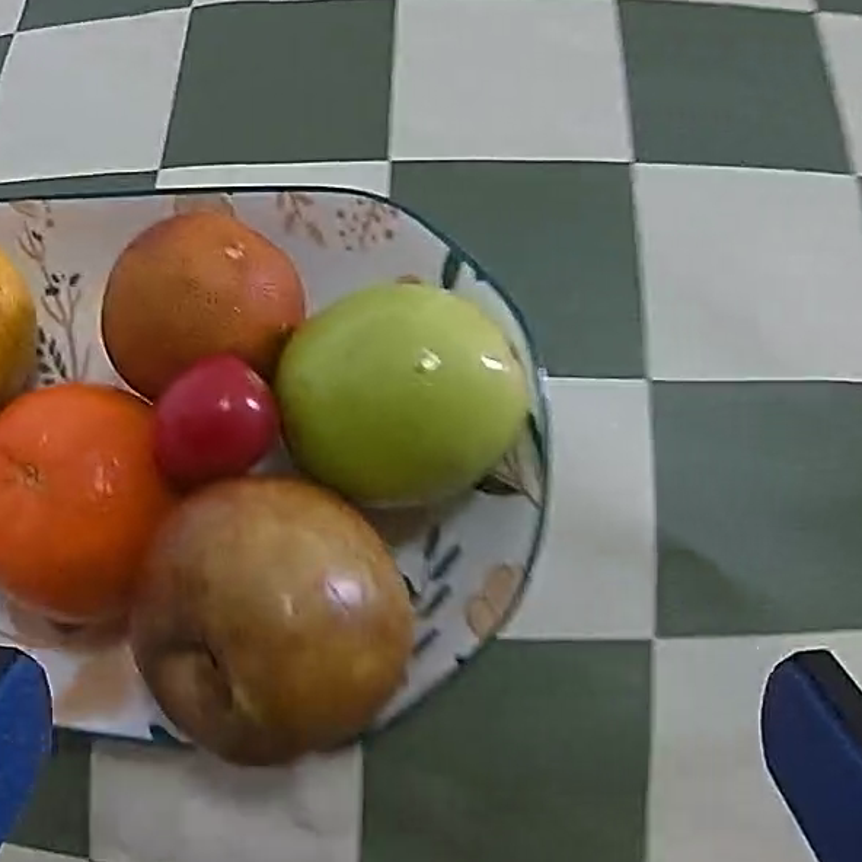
Question: In a top-to-bottom list of what's in the photo, would the brownish pear-like fruit at <275, 626> be placed after the green apple? Answer in JSON.
Answer: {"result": "yes"}

Question: In image coordinates where y increases downward, which object has the bigger y value: the brownish pear-like fruit at <275, 626> or the green apple? Answer in JSON.
Answer: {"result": "the brownish pear-like fruit"}

Question: Gust hitting the brownish pear-like fruit at <275, 626> on its centre-facing side: would it move right or left in the photo? Answer in JSON.
Answer: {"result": "left"}

Question: Suppose a robot labels objects in order along a horizontal pass, and the brownish pear-like fruit at <275, 626> gets an earlier label than the green apple. Did it start at the right or left? Answer in JSON.
Answer: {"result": "left"}

